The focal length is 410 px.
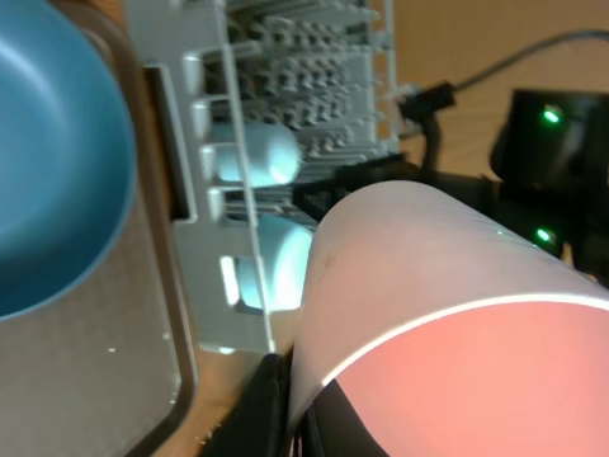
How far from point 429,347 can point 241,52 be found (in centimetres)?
44.0

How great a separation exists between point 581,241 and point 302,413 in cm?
28.5

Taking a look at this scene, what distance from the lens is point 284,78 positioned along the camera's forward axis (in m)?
0.564

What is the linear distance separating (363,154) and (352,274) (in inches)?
26.99

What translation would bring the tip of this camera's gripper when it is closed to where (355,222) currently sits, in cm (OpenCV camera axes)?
(2.0, -3.6, 2.9)

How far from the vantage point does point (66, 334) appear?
325 mm

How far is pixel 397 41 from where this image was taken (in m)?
0.862

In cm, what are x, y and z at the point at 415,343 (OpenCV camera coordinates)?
(3.3, 3.4, 12.4)

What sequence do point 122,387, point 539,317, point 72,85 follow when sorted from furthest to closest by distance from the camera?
point 122,387 → point 72,85 → point 539,317

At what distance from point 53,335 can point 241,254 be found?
0.172 m

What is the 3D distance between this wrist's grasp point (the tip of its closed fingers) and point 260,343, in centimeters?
34.7

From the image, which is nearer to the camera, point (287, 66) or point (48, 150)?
point (48, 150)

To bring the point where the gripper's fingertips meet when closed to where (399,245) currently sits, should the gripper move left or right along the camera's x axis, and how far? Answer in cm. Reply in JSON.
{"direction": "right", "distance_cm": 2.6}

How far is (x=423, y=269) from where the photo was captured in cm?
8.0

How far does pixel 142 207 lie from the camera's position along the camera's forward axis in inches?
15.15

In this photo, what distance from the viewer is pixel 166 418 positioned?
429mm

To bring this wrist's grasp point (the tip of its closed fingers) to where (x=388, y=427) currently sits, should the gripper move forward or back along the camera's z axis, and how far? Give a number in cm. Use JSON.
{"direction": "forward", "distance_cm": 2.3}

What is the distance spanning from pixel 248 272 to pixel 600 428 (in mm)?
343

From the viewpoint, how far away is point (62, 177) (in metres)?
0.305

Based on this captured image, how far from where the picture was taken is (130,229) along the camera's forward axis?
37.5 centimetres

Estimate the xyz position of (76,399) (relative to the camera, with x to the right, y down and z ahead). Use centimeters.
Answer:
(-19.2, 14.4, 33.6)

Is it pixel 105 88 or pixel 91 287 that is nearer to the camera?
pixel 105 88

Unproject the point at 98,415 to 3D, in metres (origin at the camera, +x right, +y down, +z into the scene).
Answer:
(-0.183, 0.166, 0.355)

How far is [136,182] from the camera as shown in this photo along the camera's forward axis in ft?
1.234

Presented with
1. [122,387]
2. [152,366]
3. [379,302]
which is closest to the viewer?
[379,302]

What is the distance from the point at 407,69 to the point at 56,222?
0.778 meters

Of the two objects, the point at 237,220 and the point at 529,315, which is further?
the point at 237,220
